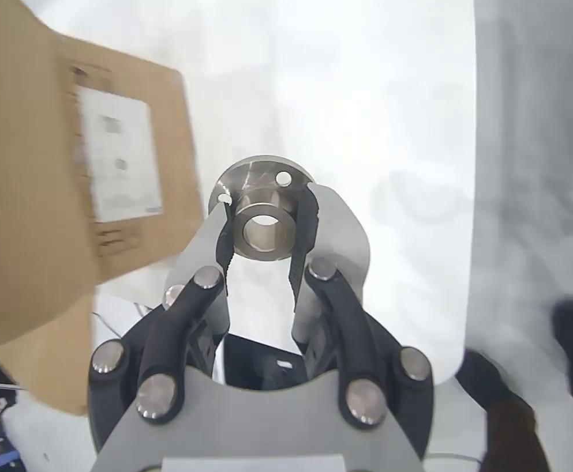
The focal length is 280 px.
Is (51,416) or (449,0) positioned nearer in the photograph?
(449,0)

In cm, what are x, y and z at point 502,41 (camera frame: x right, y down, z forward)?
(56.8, -50.2, 66.7)

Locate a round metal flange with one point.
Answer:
(263,216)

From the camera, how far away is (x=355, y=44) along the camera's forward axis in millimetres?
244

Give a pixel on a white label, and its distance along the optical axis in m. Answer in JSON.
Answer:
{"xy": [119, 154], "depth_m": 0.263}

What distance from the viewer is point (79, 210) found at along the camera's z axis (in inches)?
8.76

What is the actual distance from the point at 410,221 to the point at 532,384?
3.023 ft

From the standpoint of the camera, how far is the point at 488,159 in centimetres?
75.2

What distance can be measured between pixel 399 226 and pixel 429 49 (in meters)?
0.157

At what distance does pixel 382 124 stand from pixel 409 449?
25.2 cm

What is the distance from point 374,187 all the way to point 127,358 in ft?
0.812

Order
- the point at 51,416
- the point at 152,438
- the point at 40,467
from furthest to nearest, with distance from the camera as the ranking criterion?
the point at 40,467, the point at 51,416, the point at 152,438

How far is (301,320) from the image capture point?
93 millimetres

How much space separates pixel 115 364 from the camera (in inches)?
2.68

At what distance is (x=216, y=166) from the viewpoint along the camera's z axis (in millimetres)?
353

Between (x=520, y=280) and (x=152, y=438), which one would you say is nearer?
(x=152, y=438)

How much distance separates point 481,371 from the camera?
2.640 feet

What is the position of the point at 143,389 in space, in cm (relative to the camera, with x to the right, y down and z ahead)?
(-3.0, 3.3, 5.8)

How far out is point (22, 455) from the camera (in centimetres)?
344.9
